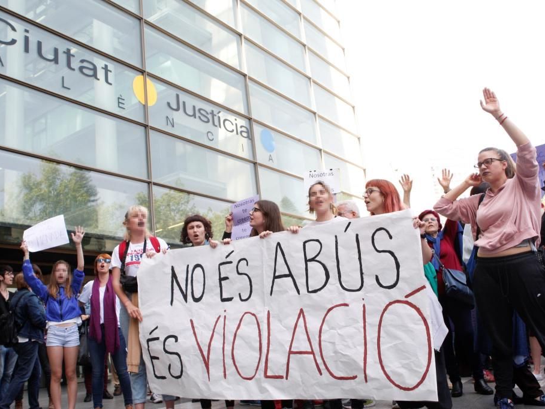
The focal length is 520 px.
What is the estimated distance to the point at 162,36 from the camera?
11.2m

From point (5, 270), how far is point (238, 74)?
8557 mm

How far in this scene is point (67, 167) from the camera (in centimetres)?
833

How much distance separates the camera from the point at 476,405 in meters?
3.86

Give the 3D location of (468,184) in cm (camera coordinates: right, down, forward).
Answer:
(143, -15, 378)

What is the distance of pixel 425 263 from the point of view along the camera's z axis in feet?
12.0

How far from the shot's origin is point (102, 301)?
4812 millimetres

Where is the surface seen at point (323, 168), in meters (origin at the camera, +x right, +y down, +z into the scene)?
(1.45, -1.01, 14.67)

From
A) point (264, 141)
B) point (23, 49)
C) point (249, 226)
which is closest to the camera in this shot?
point (249, 226)

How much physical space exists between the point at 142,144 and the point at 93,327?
5731 mm

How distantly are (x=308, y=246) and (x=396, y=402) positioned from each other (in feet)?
5.83

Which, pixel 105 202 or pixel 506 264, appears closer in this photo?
pixel 506 264

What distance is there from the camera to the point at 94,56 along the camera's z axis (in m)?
9.37

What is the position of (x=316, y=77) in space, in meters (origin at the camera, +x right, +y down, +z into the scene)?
(1.37, -4.00, 16.23)

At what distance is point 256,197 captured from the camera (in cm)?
556

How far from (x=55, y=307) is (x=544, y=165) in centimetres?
442

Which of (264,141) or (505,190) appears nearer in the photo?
(505,190)

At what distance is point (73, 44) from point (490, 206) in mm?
7952

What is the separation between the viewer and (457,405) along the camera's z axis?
393cm

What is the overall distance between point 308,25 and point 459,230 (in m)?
13.3

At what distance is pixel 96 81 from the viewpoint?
928 cm

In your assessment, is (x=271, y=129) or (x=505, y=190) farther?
(x=271, y=129)

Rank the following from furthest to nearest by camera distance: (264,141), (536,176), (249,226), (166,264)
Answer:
(264,141) → (249,226) → (166,264) → (536,176)
